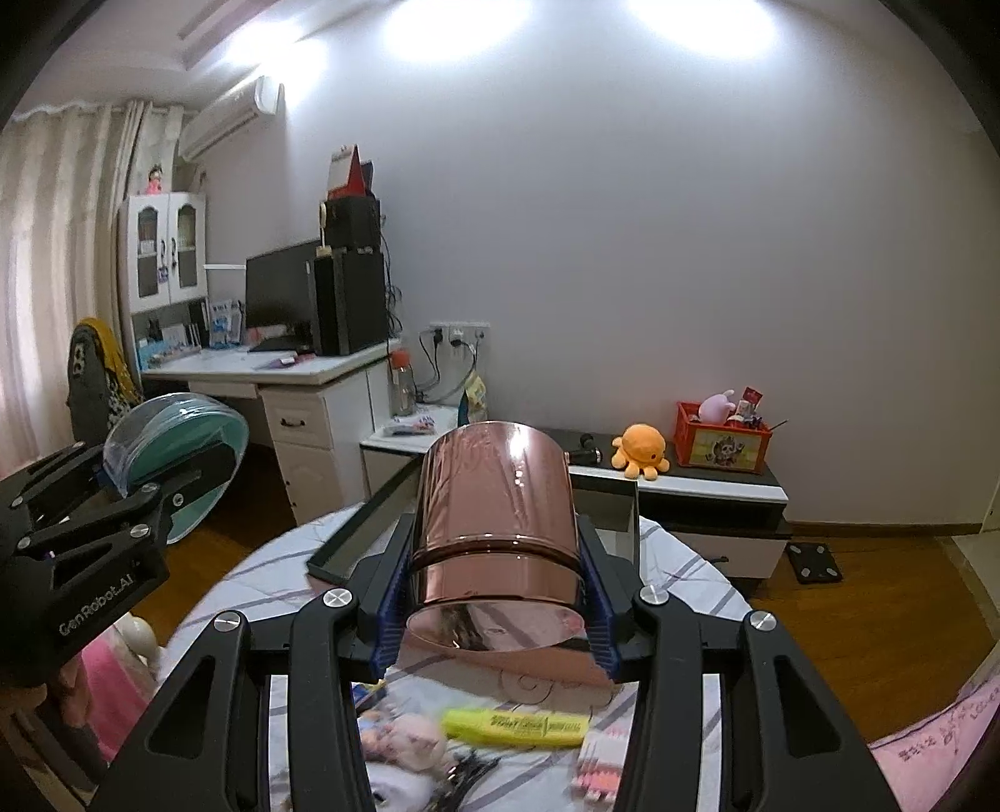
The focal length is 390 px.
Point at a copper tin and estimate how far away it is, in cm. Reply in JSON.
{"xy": [494, 573], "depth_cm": 7.5}
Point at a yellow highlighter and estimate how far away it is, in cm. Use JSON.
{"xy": [477, 726], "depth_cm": 19.8}
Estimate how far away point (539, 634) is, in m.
0.09
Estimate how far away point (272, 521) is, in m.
1.50
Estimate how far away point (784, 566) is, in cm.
112.6
